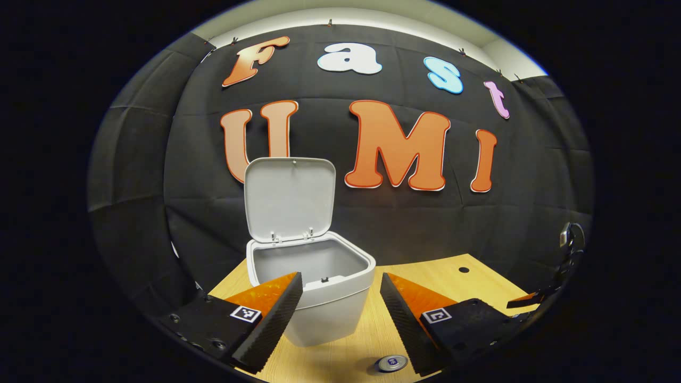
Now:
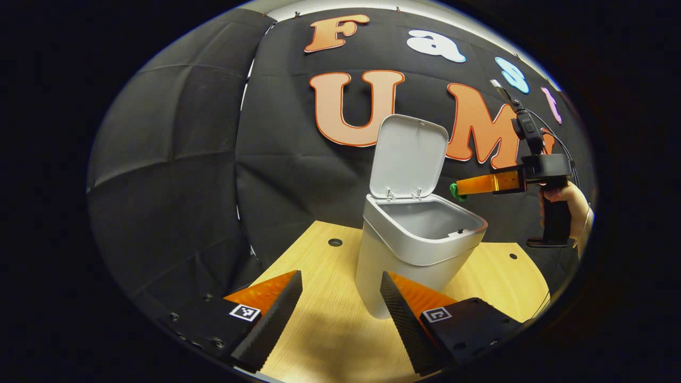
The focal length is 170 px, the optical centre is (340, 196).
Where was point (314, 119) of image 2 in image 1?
[225, 160]
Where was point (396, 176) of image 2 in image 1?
[278, 220]
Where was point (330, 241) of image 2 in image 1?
hidden
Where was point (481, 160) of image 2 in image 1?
[395, 184]
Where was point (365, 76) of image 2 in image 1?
[263, 111]
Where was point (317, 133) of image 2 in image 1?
[228, 174]
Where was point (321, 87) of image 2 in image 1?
[228, 126]
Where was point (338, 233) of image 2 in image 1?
hidden
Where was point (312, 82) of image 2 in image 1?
[221, 121]
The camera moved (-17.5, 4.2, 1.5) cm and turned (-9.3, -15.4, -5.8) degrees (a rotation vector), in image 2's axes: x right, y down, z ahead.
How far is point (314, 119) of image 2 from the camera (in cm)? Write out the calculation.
In image 1: (225, 160)
Lens distortion: too large to triangulate
Estimated depth ≈ 57.3 cm
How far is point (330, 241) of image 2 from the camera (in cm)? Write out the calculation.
In image 1: hidden, so can't triangulate
Estimated depth ≈ 67.9 cm
